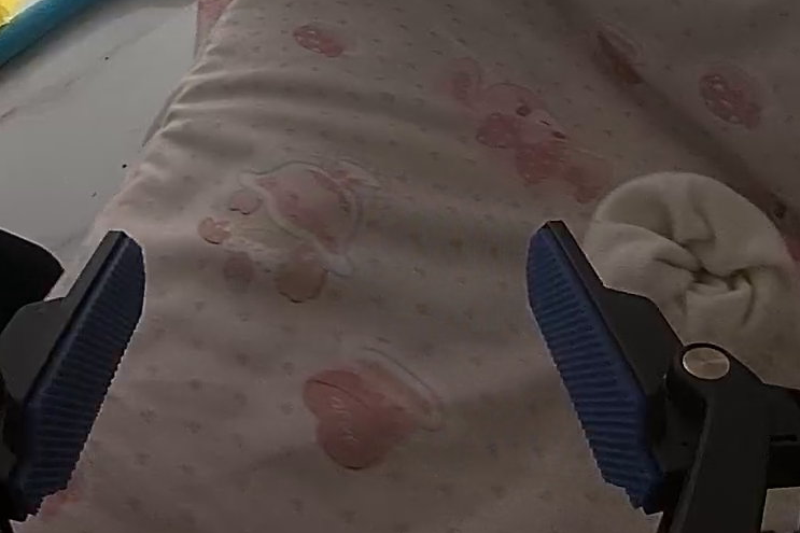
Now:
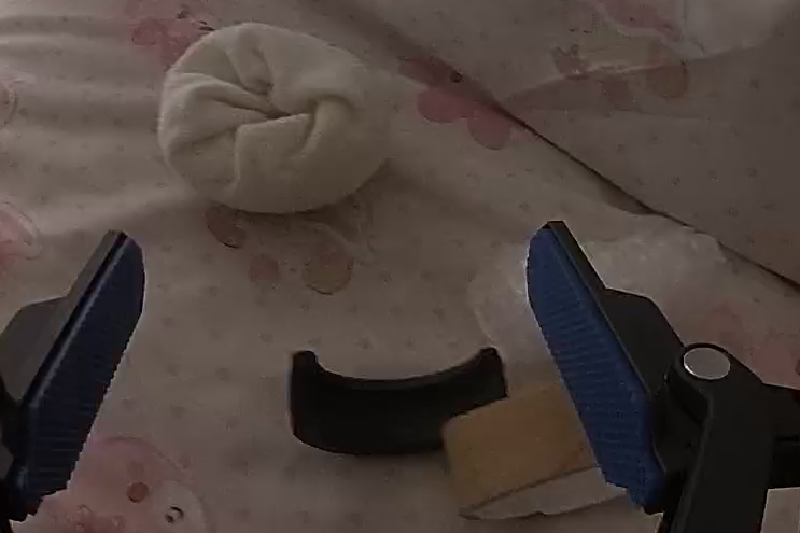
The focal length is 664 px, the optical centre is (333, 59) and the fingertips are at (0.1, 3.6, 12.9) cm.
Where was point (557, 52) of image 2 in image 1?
out of view
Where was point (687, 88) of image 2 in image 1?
out of view
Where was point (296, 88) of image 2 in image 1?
[741, 256]
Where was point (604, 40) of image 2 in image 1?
out of view
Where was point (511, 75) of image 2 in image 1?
out of view
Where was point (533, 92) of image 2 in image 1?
out of view
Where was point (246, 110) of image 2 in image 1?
[682, 271]
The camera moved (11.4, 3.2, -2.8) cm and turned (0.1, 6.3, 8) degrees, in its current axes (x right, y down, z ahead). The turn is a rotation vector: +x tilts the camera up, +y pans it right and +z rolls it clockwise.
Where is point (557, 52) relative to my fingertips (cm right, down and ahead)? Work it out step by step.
Same point in image 1: out of view, so can't triangulate
Depth ≈ 21.5 cm
Right of the camera ≈ 7.5 cm
Down from the camera ≈ -0.2 cm
From the fingertips = (right, down, depth) - fingertips = (7.5, -0.2, 21.5) - (0.1, 3.6, 12.9) = (7.4, -3.8, 8.6) cm
Between the fingers? no
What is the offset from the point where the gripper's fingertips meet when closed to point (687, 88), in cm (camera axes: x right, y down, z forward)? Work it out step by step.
Same point in image 1: out of view, so can't triangulate
Depth ≈ 18.3 cm
Right of the camera ≈ 10.9 cm
Down from the camera ≈ 0.9 cm
From the fingertips = (right, down, depth) - fingertips = (10.9, 0.9, 18.3) - (0.1, 3.6, 12.9) = (10.8, -2.7, 5.4) cm
Between the fingers? no
